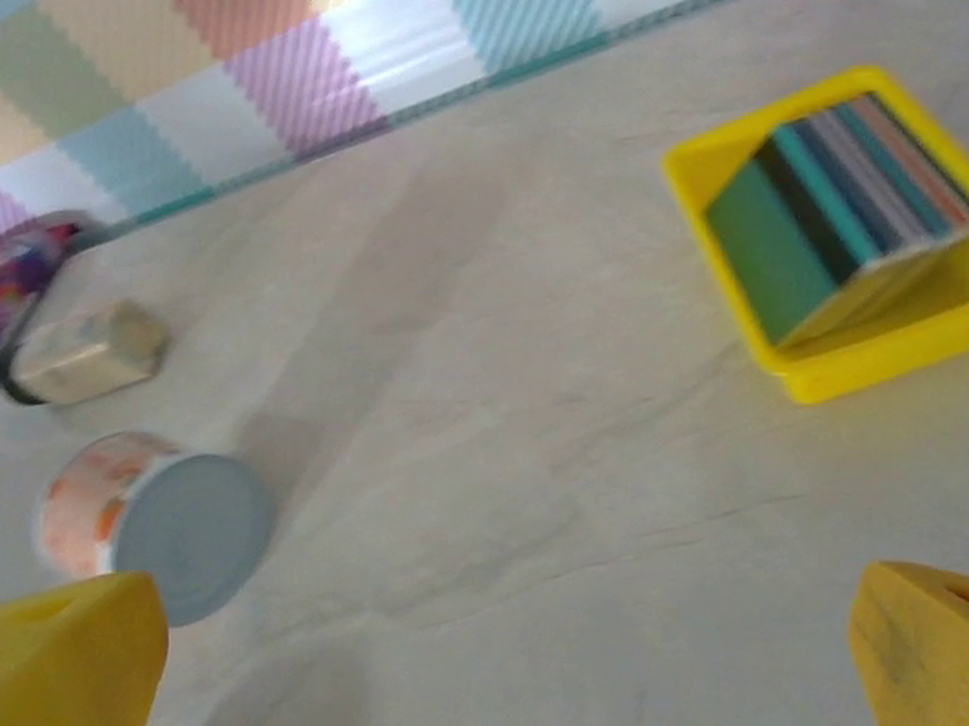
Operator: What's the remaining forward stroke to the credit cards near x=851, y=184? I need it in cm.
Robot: It's 20.0 centimetres.
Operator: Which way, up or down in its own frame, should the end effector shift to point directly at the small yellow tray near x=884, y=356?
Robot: Shift down.
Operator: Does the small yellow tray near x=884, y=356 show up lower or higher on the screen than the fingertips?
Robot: The small yellow tray near x=884, y=356 is higher in the camera image.
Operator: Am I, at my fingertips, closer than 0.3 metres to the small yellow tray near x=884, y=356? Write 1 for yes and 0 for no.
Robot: 1
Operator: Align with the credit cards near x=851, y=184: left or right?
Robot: Hmm, right.
